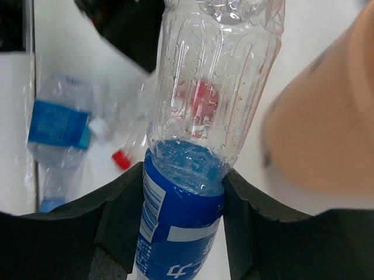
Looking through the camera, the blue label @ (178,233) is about 11.8 centimetres away.
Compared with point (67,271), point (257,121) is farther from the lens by 36.9 centimetres.
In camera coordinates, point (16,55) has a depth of 39.1 centimetres.
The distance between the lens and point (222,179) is 12.0 centimetres.
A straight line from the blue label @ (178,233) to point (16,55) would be 44.6 centimetres long.
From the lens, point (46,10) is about 42.3 centimetres away.
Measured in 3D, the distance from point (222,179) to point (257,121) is 32.9 centimetres.
